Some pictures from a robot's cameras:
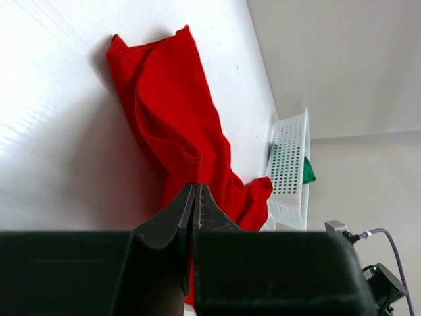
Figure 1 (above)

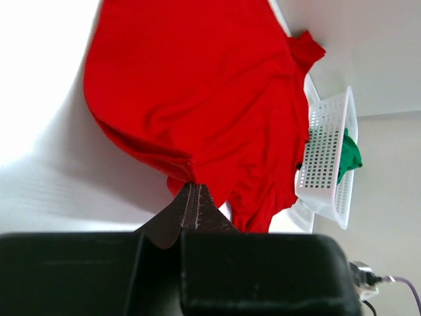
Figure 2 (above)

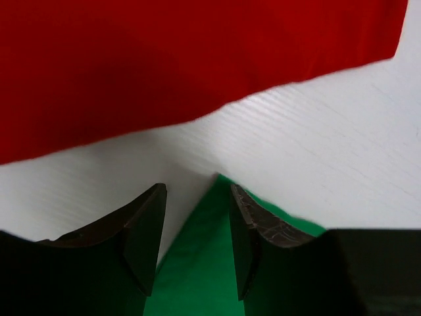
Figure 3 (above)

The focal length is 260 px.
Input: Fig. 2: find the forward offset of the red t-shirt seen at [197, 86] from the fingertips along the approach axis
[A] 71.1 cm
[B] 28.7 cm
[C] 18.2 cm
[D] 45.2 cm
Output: [C]
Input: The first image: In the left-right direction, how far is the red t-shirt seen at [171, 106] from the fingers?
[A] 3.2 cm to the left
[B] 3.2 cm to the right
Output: [A]
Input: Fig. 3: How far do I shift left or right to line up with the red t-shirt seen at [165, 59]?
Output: 0.9 cm to the left
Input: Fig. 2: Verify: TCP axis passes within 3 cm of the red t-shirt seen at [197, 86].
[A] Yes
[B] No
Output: [B]
